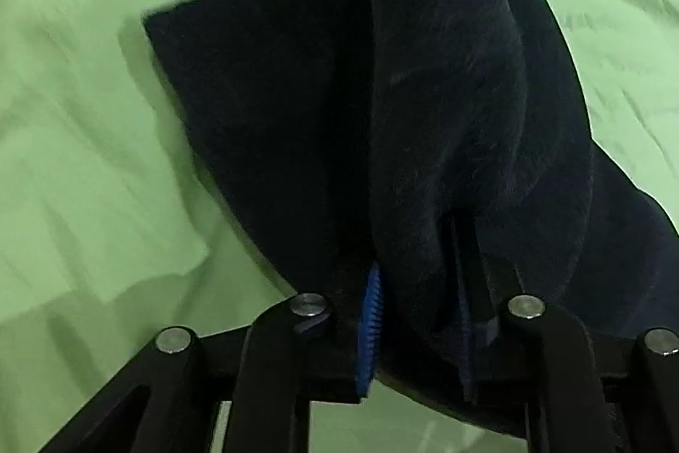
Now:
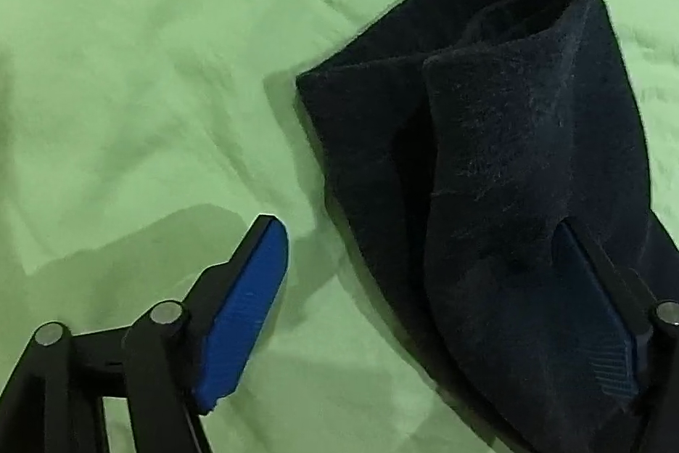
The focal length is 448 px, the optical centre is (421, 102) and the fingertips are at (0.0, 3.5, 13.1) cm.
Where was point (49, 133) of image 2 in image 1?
out of view
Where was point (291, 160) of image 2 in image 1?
[150, 118]
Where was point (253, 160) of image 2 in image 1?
[105, 125]
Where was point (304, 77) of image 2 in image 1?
[152, 17]
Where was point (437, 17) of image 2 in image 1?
out of view
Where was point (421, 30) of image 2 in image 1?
out of view
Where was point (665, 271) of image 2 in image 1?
[624, 211]
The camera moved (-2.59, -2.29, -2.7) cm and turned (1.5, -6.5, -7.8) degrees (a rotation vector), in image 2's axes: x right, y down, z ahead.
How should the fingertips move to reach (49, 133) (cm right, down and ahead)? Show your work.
Match in image 1: out of view, so can't triangulate
Depth by eye ≈ 11.4 cm
Right of the camera ≈ -12.8 cm
Down from the camera ≈ 1.1 cm
Offset = (right, down, depth) - fingertips = (-12.8, 1.1, 11.4) - (0.0, 3.5, 13.1) = (-12.8, -2.4, -1.7) cm
Would closing now pinch that exact spot? no
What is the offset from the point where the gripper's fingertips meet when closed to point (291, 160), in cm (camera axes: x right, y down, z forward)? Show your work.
Match in image 1: (150, 118)
Lens distortion: too large to triangulate
Depth by eye ≈ 16.1 cm
Right of the camera ≈ -4.8 cm
Down from the camera ≈ 2.2 cm
Offset = (right, down, depth) - fingertips = (-4.8, 2.2, 16.1) - (0.0, 3.5, 13.1) = (-4.8, -1.3, 3.0) cm
Would closing now pinch that exact spot? no
